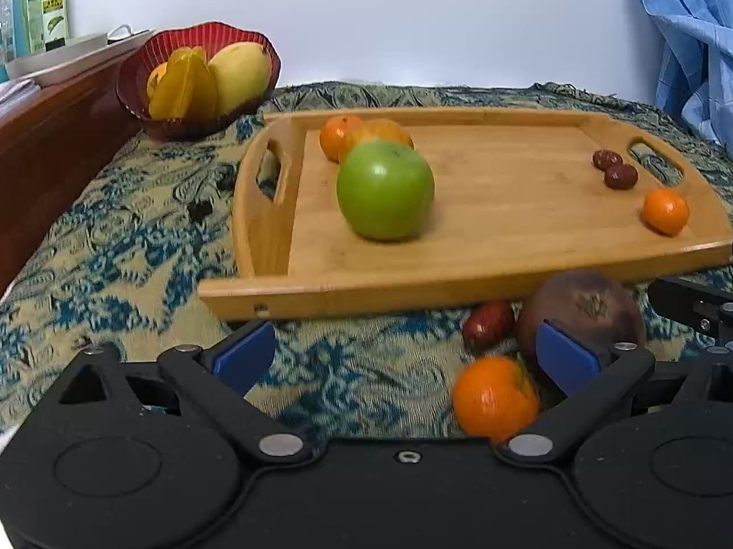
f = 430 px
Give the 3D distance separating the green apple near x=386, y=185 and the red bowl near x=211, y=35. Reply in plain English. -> Around 48.3 centimetres, point to point.
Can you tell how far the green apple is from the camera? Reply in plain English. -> It's roughly 24.1 centimetres from the lens.
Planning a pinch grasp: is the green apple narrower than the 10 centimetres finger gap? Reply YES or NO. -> YES.
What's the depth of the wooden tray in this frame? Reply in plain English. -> It's 31.0 centimetres away.
